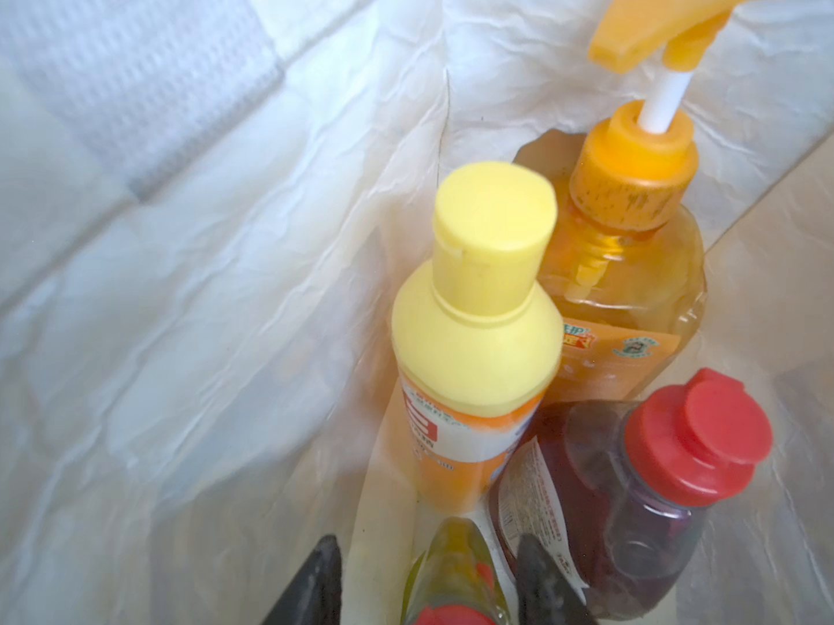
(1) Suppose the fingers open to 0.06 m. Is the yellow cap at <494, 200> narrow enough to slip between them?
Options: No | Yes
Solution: Yes
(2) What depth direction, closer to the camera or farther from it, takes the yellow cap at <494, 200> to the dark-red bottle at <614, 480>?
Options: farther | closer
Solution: farther
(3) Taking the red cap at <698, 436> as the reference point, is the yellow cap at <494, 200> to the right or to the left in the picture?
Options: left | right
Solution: left
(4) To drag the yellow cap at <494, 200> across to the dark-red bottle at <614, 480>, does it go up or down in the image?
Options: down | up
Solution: down
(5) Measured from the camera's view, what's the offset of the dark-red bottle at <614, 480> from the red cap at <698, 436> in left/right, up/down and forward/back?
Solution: 0.006 m to the left, 0.020 m down, 0.030 m forward
